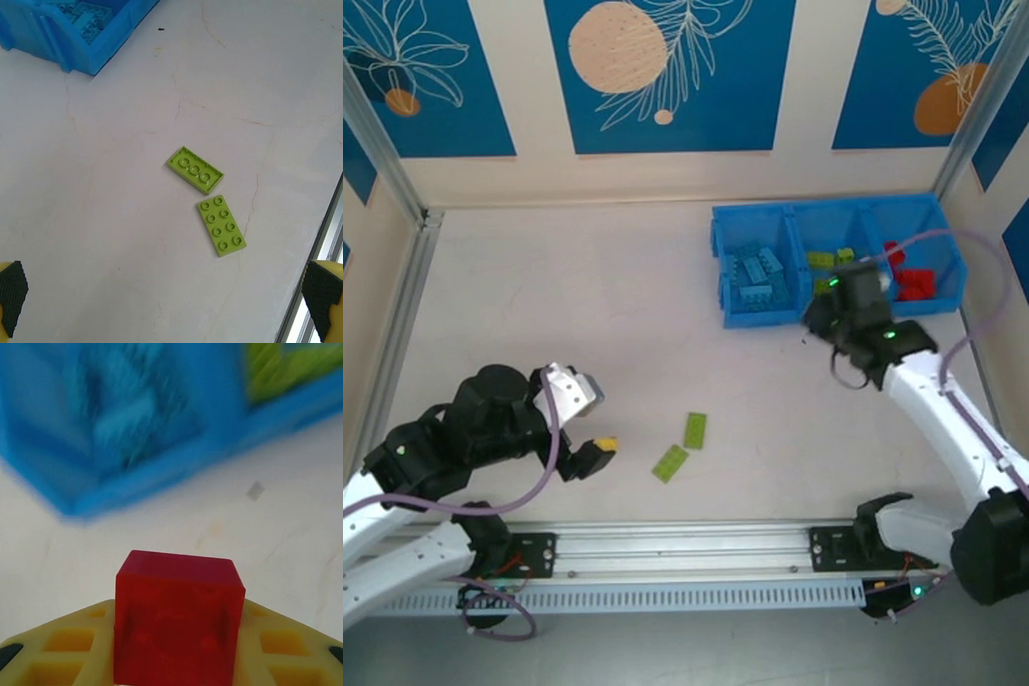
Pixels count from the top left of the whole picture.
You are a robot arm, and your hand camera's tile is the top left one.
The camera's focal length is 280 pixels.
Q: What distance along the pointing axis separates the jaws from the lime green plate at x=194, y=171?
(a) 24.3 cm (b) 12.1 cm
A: a
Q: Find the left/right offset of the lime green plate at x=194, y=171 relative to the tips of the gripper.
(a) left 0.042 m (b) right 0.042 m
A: b
